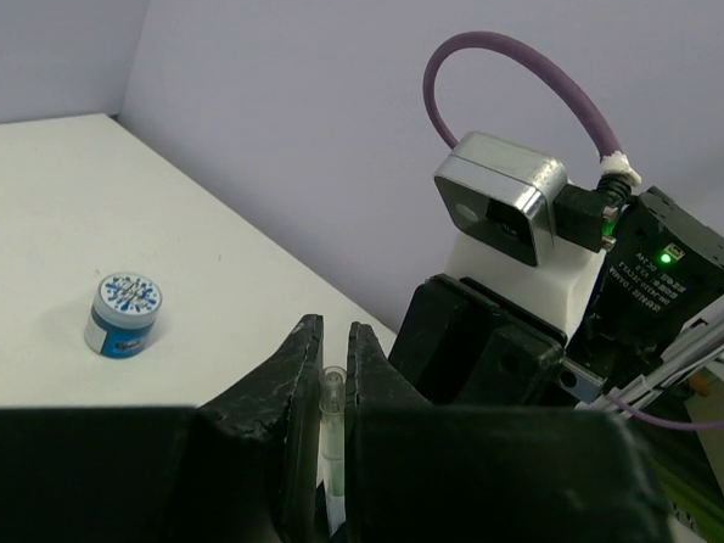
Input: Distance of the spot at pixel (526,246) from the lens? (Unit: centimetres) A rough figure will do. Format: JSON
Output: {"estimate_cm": 17}
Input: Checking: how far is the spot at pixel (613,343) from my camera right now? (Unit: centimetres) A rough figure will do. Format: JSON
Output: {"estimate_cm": 25}
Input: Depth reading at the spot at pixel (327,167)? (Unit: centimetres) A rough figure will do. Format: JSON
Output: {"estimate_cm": 78}
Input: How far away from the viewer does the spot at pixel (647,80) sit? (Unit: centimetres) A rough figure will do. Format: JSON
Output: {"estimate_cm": 59}
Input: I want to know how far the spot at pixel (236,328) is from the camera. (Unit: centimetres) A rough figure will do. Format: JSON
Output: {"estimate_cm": 63}
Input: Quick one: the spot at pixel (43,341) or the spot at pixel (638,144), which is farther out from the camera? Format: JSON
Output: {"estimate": "spot at pixel (638,144)"}
